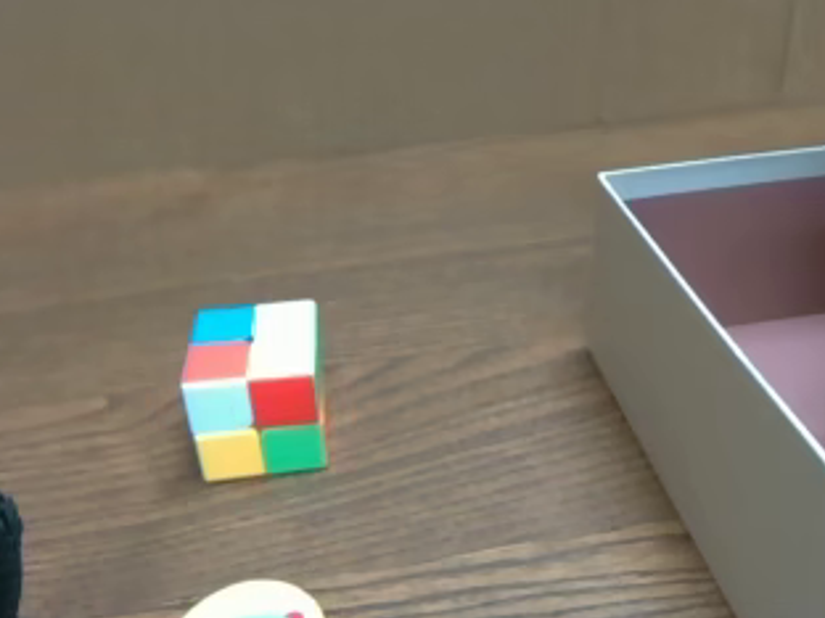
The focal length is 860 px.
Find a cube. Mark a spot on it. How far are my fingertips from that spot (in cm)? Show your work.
Where the fingertips would meet: pixel (435, 536), depth ≈ 9.5 cm
Cube: pixel (249, 363), depth ≈ 32.2 cm
Forward = object depth − fingertip depth = 32.2 − 9.5 = 22.7 cm
Right of the fingertips ≈ -7.2 cm
Down from the fingertips ≈ 1.5 cm
Distance = √(forward² + right² + down²) = √(22.7² + (-7.2)² + 1.5²) = 23.9 cm
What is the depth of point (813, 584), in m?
0.22
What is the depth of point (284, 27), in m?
0.56
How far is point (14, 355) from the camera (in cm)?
41.6
